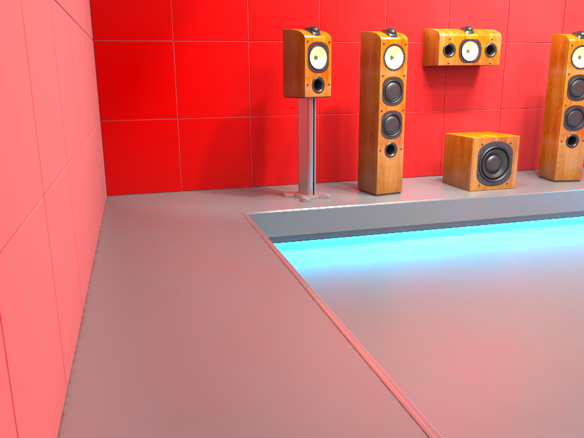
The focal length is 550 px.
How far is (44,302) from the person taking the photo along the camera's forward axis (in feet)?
3.82

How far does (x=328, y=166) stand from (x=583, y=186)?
1778 millimetres

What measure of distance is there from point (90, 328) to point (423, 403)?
1075mm

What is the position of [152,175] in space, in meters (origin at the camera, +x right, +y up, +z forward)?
(-0.95, 0.29, 3.76)

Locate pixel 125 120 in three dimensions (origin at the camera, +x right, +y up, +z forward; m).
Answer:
(-1.09, 0.65, 3.63)

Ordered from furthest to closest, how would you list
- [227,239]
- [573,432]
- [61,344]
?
[227,239] → [573,432] → [61,344]

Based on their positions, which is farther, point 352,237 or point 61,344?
point 352,237

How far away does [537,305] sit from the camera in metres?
2.51

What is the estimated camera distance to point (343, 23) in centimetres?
387

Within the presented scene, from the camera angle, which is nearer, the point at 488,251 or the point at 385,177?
the point at 488,251

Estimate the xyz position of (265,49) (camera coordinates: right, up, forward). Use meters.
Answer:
(-0.18, 1.15, 3.77)

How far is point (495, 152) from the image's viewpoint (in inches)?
148

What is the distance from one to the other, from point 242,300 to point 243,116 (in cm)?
215

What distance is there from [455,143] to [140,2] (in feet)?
7.52

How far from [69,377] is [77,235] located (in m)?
0.56

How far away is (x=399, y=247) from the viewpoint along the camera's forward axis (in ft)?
11.1

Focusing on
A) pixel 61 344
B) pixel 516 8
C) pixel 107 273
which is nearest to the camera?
pixel 61 344

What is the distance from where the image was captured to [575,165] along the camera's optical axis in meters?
4.04

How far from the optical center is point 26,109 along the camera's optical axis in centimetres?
112

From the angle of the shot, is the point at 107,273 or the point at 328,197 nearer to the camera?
the point at 107,273

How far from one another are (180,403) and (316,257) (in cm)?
193

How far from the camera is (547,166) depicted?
13.6 ft

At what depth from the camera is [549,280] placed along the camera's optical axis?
282 centimetres
